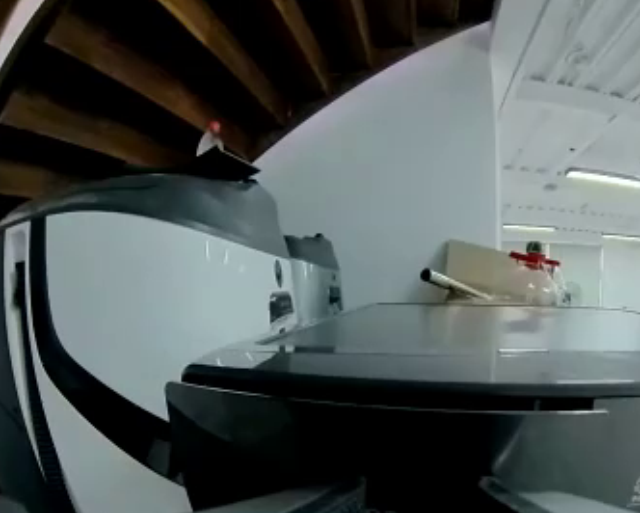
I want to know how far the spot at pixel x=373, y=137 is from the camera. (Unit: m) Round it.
The estimated depth of the spot at pixel x=373, y=137 from the camera is 1.6 metres.
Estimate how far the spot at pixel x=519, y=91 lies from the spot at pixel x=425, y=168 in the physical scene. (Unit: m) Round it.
From the spot at pixel x=425, y=168 to the spot at pixel x=519, y=91 it is 1.3 metres.
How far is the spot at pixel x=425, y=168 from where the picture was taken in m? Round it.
The distance from the camera to the spot at pixel x=425, y=168 is 1.5 metres.
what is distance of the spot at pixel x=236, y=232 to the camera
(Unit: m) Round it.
The depth of the spot at pixel x=236, y=232 is 0.5 metres.
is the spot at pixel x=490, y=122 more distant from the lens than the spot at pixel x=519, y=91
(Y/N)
N.
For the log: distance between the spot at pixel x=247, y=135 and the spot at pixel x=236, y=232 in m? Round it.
The spot at pixel x=247, y=135 and the spot at pixel x=236, y=232 sit about 1.4 metres from each other.
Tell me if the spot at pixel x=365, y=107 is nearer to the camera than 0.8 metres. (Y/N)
N.
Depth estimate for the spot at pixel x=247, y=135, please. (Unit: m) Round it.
The z-distance from the camera to the spot at pixel x=247, y=135 is 1.7 metres.
